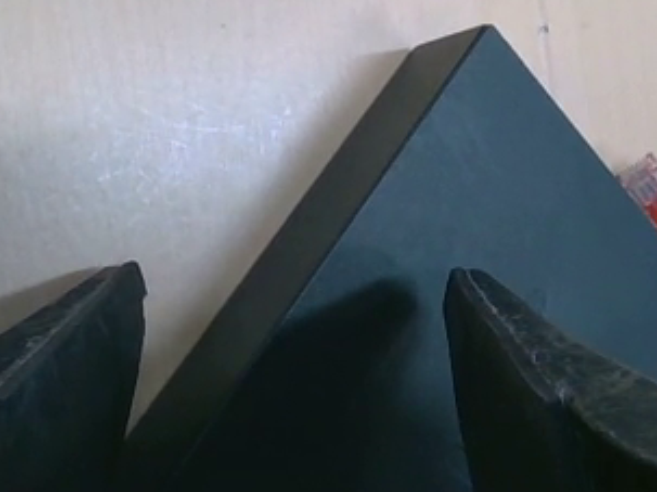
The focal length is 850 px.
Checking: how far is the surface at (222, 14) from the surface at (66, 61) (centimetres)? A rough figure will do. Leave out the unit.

3

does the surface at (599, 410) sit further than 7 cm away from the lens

Yep

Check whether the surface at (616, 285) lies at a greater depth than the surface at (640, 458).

Yep

